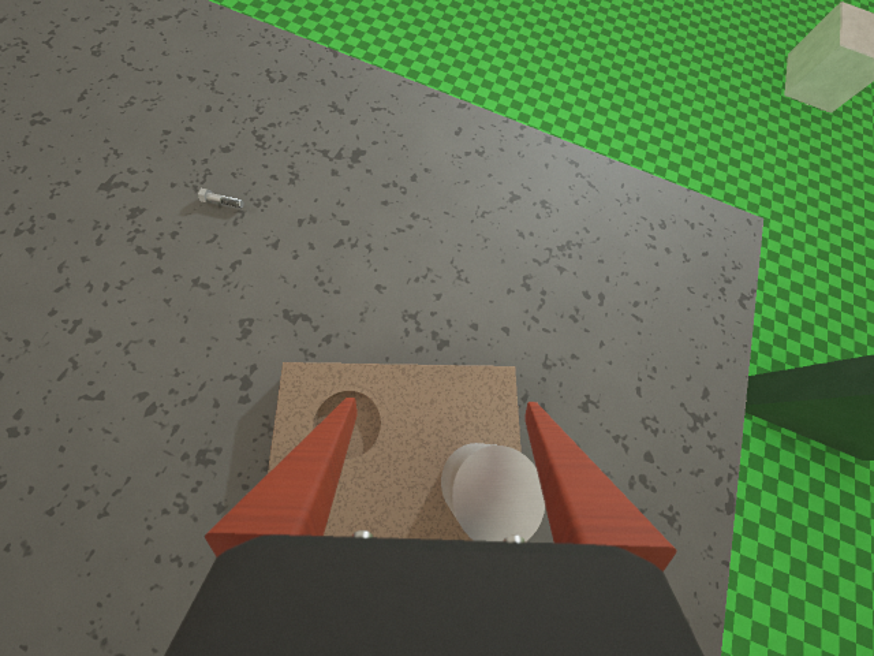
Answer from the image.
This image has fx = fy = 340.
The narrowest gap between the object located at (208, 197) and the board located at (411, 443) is 129 millimeters.
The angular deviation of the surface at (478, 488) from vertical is 90 degrees.
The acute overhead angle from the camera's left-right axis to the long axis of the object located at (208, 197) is 12 degrees.
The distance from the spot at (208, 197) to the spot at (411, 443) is 231 millimeters.
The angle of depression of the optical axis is 72 degrees.
